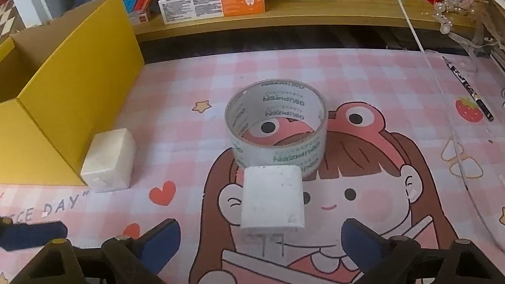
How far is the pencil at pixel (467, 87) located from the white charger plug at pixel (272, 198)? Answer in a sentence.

The direct distance between the pencil and the white charger plug works out to 0.289 m.

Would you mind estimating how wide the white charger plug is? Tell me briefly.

Width-wise, the white charger plug comes in at 0.043 m.

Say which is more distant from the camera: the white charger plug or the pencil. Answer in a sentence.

Comparing the pencil and the white charger plug, the more distant object is the pencil.

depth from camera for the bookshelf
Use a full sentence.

The distance between the camera and the bookshelf comes out to 0.365 m.

